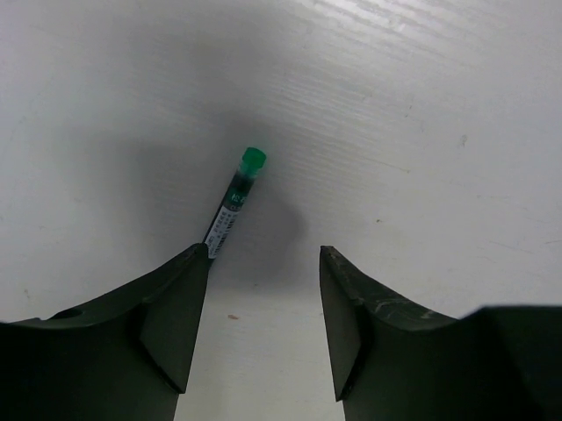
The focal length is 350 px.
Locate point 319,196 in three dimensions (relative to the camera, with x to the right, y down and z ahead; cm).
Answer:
(2.2, -0.9, 16.6)

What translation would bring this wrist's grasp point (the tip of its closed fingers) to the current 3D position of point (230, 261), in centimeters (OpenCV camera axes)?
(-1.8, 0.9, 3.6)

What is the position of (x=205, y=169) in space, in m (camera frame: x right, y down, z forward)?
(-0.032, -0.020, 0.157)

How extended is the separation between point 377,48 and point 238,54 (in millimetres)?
54

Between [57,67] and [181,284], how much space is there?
0.328 feet

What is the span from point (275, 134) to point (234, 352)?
0.481 feet

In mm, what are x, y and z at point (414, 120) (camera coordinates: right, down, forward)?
(61, -41, 149)

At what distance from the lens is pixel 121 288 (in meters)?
0.095

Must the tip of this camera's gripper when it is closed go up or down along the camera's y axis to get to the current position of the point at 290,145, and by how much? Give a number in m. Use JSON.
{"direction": "up", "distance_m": 0.047}

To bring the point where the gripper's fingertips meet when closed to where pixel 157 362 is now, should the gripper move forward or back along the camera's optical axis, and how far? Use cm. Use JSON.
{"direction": "back", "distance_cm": 6.3}

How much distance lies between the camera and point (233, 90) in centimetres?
14.0

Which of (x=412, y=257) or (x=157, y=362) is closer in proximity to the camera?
(x=157, y=362)

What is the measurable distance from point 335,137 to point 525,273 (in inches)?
5.67

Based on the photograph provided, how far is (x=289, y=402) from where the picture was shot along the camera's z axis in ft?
0.835

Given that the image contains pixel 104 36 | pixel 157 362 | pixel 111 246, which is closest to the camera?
pixel 157 362

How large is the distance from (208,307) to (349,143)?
122mm

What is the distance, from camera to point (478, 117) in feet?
0.490

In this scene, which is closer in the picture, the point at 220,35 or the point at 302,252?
the point at 220,35

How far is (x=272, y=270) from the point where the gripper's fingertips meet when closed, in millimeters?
42

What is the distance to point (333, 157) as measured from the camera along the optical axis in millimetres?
157

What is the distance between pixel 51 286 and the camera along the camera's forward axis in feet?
0.621

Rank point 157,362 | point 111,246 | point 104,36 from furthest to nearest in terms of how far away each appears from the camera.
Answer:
point 111,246, point 104,36, point 157,362

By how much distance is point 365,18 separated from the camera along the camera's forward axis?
12.8 cm

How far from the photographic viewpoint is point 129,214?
16.8 centimetres

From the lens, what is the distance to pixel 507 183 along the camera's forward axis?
0.167 m

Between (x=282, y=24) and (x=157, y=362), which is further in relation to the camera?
(x=282, y=24)

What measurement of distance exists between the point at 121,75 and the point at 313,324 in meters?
0.168
